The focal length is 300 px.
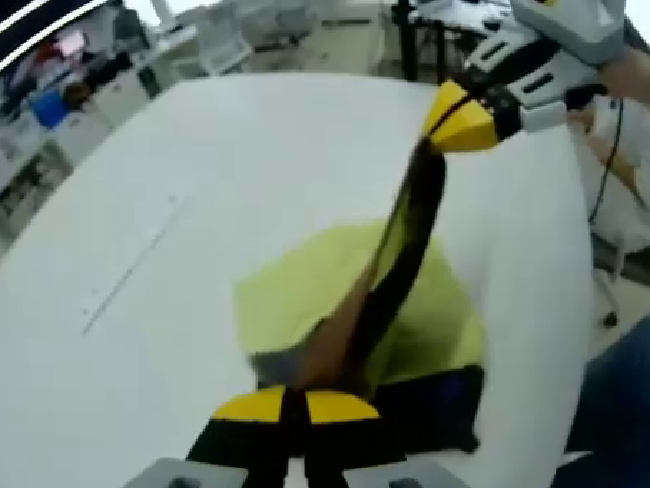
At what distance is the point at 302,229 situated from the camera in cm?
37.3

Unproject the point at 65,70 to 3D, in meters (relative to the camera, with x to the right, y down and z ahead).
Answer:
(-3.704, -2.690, 2.676)

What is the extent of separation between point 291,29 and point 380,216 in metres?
3.276

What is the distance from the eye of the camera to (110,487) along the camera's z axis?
0.189 meters

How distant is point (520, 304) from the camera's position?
0.268 m

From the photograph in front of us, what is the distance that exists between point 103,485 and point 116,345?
187 millimetres

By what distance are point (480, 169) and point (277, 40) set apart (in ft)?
11.729

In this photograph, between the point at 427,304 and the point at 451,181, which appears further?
the point at 451,181

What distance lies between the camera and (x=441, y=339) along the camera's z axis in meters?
0.248

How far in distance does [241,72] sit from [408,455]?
268.3cm

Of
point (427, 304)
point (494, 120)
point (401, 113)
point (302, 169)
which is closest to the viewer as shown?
point (494, 120)

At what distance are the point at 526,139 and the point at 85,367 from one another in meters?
0.769

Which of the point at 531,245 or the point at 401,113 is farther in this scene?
the point at 401,113

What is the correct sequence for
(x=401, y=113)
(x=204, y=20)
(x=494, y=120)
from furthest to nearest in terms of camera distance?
(x=204, y=20) > (x=401, y=113) > (x=494, y=120)

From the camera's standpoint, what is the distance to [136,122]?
30.52 inches

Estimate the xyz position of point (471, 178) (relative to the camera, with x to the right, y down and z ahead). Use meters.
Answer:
(0.207, -0.093, 0.385)

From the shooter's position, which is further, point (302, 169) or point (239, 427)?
point (302, 169)

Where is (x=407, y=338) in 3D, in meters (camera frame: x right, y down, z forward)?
(0.074, 0.082, 0.253)

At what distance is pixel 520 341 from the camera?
0.245m

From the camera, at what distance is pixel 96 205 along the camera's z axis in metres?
0.514

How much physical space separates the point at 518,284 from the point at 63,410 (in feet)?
1.935

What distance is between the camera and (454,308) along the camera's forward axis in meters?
0.268

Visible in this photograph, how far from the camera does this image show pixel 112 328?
0.321 m
